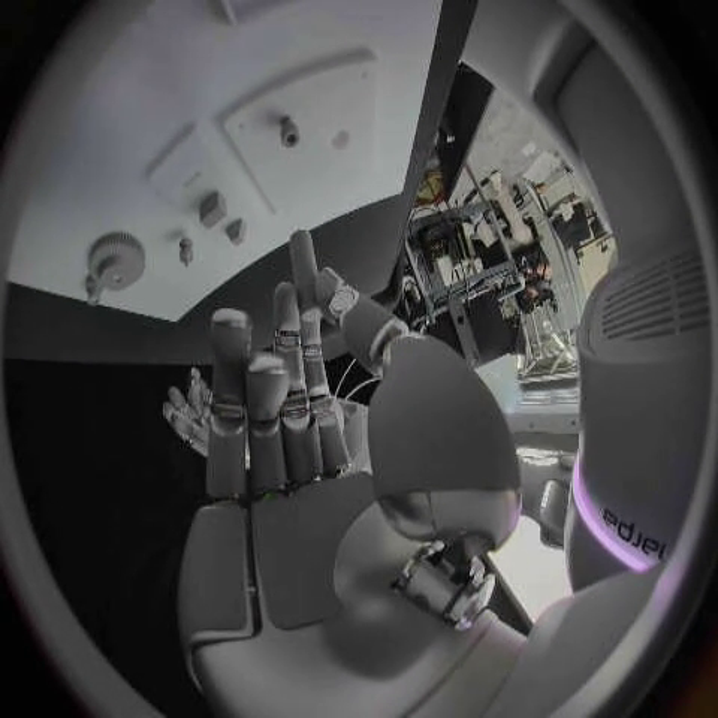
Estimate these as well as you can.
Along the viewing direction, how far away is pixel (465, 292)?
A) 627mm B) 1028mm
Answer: B
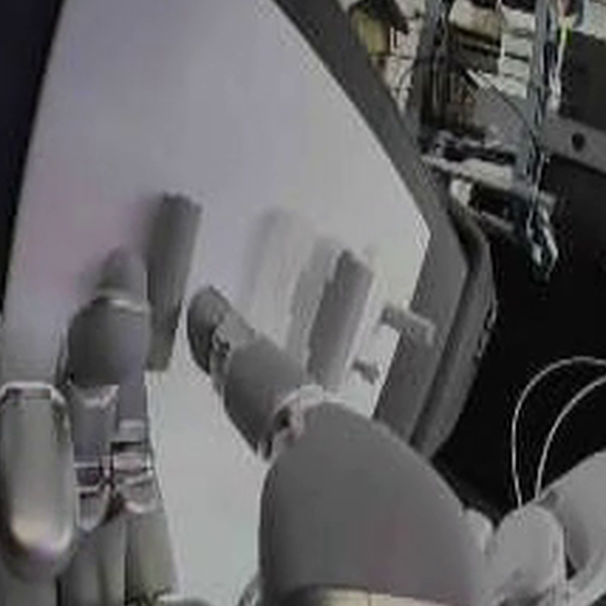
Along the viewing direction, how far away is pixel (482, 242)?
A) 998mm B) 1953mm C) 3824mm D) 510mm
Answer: A
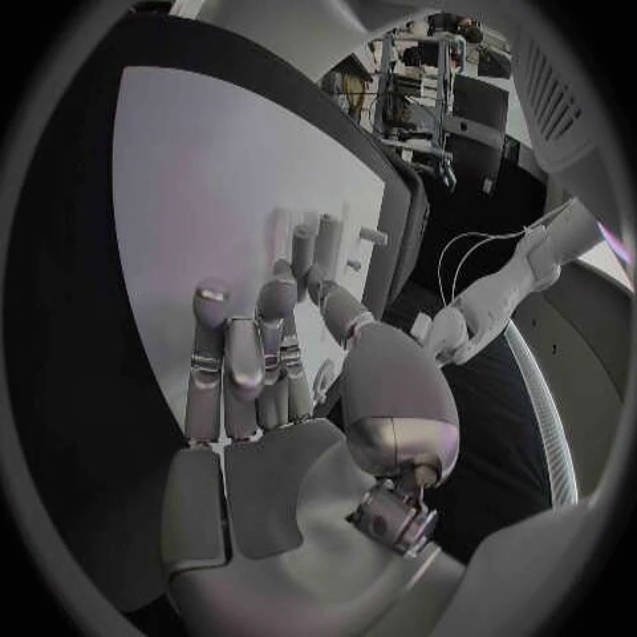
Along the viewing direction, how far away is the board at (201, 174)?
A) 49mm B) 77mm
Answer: B
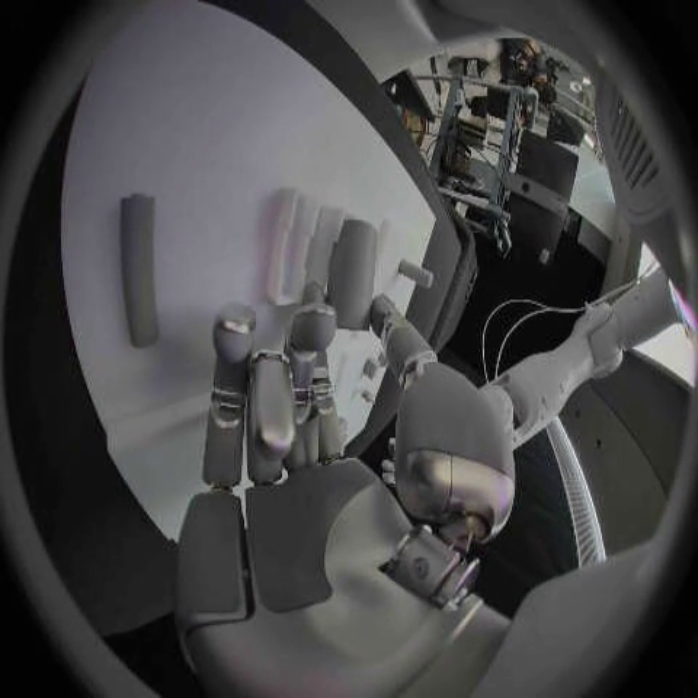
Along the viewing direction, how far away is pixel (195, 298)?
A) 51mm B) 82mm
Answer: B
